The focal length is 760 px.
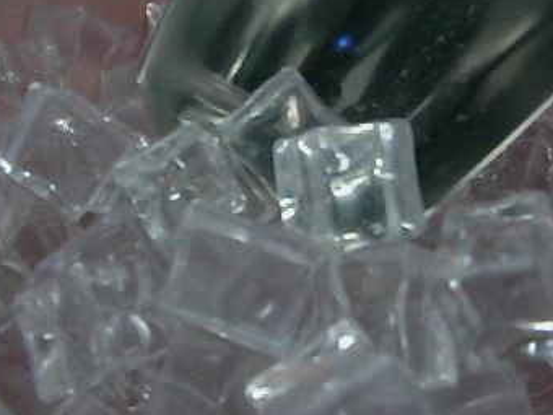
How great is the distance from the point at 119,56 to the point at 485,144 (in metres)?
0.101

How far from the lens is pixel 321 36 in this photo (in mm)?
157

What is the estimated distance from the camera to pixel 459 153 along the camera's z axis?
0.158m

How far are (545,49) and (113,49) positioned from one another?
0.368ft

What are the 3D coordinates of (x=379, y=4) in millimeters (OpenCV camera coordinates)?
(21, -40, 149)

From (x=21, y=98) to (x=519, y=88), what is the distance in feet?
0.368

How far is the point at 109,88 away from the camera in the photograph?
0.196 m

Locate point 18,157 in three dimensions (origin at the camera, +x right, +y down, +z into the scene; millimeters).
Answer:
(-56, -11, 166)

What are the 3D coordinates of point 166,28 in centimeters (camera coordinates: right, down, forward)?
(-2.4, -4.0, 16.8)

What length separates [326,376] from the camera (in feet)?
0.356

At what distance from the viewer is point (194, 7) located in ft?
0.545

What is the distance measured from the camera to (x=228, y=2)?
0.542 feet

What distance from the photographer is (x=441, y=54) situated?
151 millimetres

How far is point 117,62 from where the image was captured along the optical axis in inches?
7.97

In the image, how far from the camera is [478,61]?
151mm
